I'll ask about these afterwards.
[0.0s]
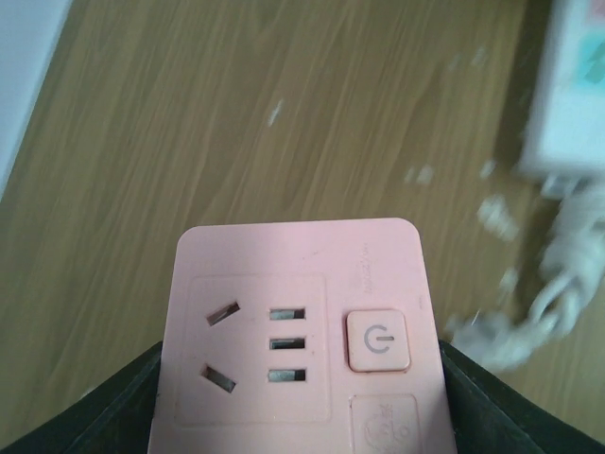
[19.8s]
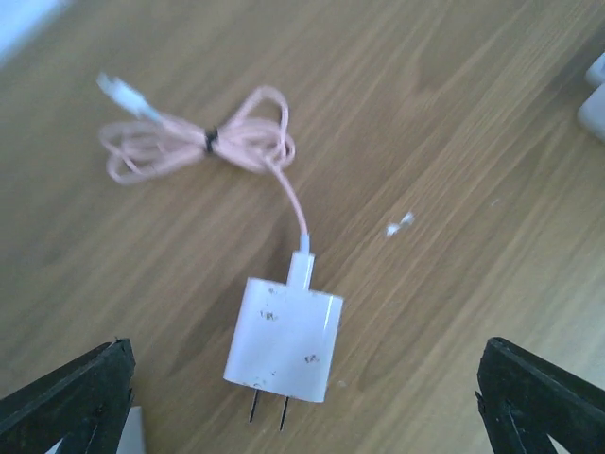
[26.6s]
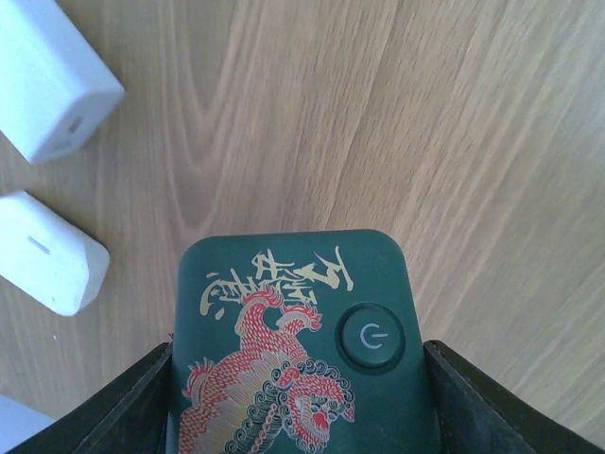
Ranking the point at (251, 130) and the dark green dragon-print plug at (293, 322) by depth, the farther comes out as the point at (251, 130).
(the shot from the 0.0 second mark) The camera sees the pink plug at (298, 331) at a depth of 78mm.
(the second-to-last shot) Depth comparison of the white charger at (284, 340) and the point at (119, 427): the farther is the white charger at (284, 340).
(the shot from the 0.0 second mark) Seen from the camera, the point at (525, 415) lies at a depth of 61mm.
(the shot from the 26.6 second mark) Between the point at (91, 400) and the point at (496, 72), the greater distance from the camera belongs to the point at (496, 72).
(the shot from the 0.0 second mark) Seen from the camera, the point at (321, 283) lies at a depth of 83mm.
